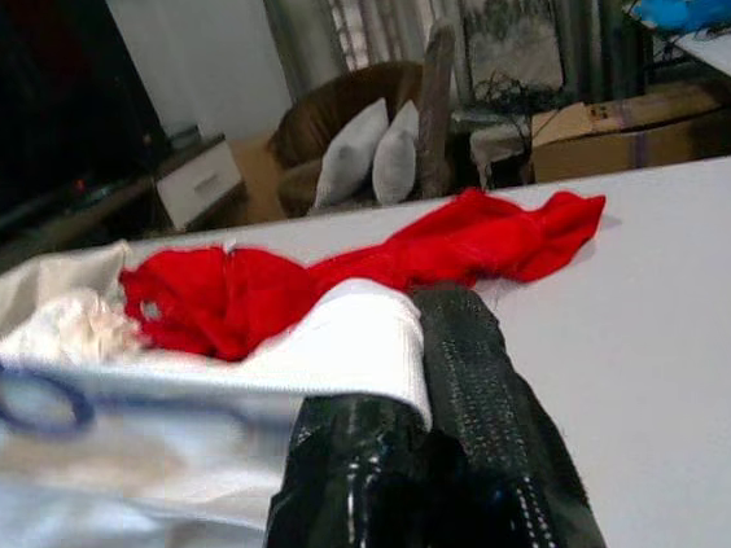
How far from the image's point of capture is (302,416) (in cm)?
6.5

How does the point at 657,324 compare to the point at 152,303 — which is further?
the point at 152,303

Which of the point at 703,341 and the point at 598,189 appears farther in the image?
the point at 598,189

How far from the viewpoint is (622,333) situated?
1.369 feet

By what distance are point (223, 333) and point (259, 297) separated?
4.5 centimetres

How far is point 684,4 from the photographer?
49.09 inches

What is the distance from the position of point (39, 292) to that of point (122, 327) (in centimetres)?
26.7

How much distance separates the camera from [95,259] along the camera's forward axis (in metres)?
0.732

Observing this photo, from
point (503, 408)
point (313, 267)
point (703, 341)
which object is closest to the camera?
point (503, 408)

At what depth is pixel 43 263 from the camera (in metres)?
0.718

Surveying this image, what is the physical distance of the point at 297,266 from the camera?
55.7cm

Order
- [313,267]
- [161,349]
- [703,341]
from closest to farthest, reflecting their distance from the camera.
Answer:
[703,341], [161,349], [313,267]

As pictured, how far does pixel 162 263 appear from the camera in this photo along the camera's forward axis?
1.688 ft

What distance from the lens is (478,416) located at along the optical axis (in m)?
0.062

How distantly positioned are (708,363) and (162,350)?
0.440 meters

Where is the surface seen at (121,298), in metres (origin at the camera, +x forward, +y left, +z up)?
(0.604, 0.282, -0.029)

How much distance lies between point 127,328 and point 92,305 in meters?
0.070

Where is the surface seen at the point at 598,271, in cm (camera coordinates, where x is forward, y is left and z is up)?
(49.7, -22.4, 0.2)

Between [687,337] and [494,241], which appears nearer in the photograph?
[687,337]

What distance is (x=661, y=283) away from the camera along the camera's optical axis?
45.6cm

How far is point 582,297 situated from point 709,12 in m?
1.200

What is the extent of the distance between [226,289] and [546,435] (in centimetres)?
44.4

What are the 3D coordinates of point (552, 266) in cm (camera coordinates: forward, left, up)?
(52.1, -18.9, 0.8)
